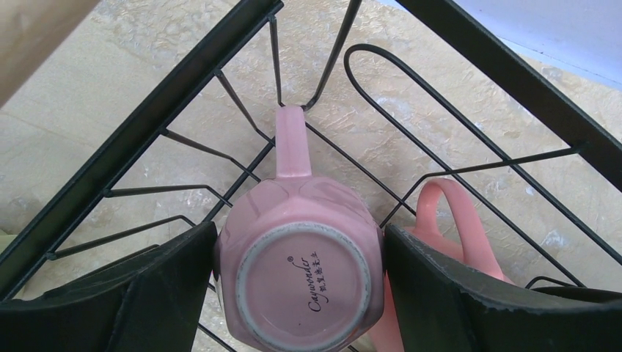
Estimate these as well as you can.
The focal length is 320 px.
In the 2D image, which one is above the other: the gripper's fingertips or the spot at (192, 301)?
the gripper's fingertips
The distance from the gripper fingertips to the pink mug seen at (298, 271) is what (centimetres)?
4.5 cm
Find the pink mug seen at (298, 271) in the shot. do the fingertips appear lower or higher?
higher
